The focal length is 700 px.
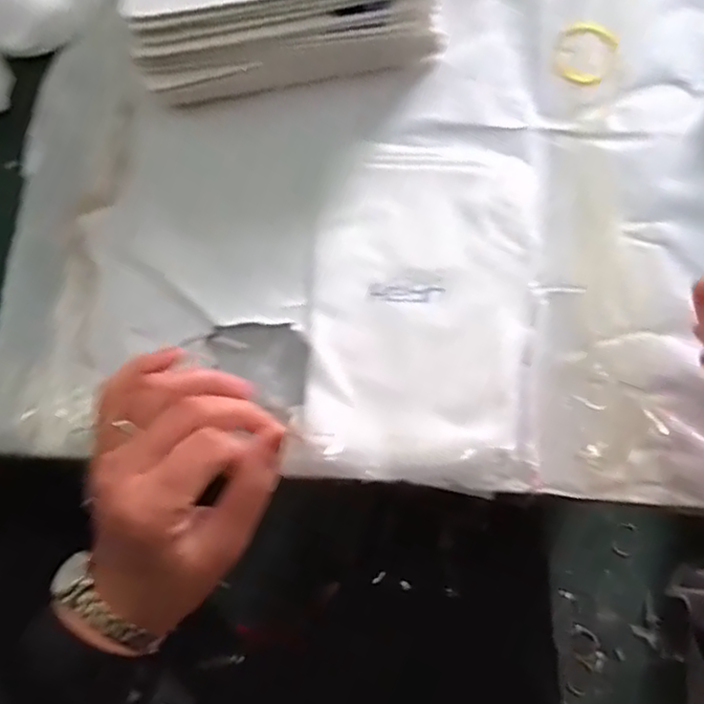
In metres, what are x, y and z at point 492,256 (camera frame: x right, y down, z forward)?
(0.092, -0.061, 0.456)

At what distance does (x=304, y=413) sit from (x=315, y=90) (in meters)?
0.23

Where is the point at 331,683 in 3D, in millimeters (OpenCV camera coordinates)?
(-16, 263, 528)

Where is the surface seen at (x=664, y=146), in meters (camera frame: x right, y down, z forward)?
(0.215, -0.139, 0.483)

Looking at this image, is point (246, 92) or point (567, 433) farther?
point (246, 92)

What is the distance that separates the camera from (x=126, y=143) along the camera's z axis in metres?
0.49

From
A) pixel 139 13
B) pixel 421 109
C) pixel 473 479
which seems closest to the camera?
pixel 473 479

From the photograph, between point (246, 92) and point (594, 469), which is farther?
point (246, 92)

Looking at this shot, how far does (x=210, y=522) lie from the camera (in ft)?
1.13

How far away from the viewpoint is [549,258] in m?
0.46

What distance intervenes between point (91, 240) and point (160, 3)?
0.480 ft

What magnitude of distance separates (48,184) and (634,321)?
0.39 metres

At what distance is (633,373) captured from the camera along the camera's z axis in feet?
1.41

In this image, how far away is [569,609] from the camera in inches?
41.14

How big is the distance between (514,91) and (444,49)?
58mm

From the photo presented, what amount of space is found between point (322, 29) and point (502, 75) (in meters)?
0.13

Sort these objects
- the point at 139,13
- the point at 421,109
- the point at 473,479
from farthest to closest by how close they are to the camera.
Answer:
the point at 421,109 > the point at 139,13 > the point at 473,479

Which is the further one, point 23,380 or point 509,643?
point 509,643

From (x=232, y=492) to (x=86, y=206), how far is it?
234mm

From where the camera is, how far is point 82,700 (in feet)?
1.20

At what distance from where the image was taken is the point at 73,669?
37.2 cm

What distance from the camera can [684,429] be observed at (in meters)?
0.42

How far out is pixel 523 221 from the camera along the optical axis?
0.46 metres
